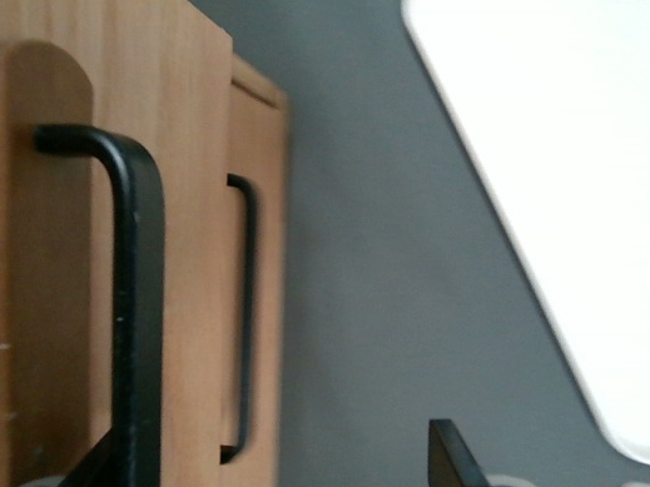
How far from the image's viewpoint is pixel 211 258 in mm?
214

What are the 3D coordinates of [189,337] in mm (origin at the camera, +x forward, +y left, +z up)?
(198, 56, -39)

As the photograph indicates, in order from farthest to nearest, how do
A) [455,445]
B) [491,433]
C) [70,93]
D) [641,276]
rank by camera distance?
[491,433] > [641,276] > [70,93] > [455,445]

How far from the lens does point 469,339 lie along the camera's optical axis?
360 mm

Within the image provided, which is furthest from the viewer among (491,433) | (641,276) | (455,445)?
(491,433)

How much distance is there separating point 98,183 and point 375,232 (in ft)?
0.822

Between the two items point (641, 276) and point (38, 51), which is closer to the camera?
point (38, 51)

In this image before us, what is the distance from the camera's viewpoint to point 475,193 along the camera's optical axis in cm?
35.6

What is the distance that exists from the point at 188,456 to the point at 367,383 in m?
0.211

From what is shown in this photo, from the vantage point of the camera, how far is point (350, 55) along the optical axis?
37.8 cm

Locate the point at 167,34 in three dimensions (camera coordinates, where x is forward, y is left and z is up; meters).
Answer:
(0.185, 0.060, 0.080)

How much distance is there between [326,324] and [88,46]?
284mm

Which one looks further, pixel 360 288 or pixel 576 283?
pixel 360 288

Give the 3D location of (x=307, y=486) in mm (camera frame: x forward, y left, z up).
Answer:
(402, 15, -208)

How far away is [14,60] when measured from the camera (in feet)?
0.412

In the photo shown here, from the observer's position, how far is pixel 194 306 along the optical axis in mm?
203

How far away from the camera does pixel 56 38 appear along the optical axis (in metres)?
0.138

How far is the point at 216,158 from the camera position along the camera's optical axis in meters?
0.217

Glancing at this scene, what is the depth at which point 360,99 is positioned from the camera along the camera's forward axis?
37.7 cm

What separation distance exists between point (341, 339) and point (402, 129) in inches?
6.74

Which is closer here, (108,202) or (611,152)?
(108,202)

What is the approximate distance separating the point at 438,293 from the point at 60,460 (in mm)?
282

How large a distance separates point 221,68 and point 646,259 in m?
0.295
